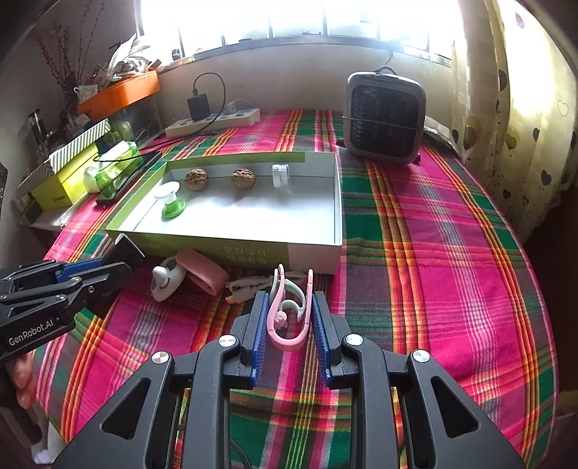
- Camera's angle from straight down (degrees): 44
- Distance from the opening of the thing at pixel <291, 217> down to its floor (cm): 3
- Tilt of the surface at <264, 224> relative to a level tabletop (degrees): 0
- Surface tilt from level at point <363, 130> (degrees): 85
